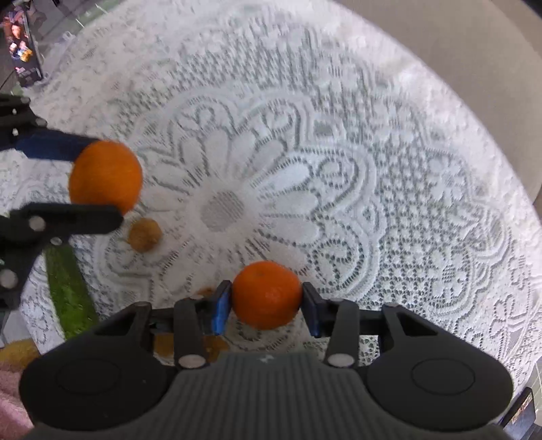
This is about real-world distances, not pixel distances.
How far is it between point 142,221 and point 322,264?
14.3cm

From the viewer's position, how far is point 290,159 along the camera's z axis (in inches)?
7.92

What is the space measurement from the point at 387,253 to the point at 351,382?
16.7cm

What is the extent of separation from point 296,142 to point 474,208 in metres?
0.191

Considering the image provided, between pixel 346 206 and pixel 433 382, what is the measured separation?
16.6cm

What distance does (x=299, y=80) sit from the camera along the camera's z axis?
0.214 m

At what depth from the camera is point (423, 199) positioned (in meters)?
0.195

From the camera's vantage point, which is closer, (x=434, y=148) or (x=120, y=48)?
(x=434, y=148)

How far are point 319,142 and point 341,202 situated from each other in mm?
54

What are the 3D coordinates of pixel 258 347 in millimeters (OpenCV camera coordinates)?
(-7, 93, 184)

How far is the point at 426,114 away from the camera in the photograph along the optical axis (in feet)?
0.678

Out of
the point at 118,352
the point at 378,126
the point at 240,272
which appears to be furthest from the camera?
the point at 378,126

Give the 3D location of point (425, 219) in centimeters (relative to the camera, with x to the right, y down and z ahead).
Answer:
(14.0, -0.8, 19.3)

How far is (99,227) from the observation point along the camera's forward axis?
0.341 ft

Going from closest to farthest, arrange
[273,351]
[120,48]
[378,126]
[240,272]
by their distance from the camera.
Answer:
[240,272] → [273,351] → [378,126] → [120,48]

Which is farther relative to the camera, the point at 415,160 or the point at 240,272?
the point at 415,160

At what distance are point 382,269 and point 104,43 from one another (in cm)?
45.1

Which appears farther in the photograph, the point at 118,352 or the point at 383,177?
the point at 383,177

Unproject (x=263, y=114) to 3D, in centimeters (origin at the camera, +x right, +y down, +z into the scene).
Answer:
(-0.3, -10.1, 21.0)

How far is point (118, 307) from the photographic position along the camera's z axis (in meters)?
0.191

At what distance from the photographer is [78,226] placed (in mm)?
92

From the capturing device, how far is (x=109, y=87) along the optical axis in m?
0.223

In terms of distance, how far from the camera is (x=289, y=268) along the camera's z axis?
19.1cm
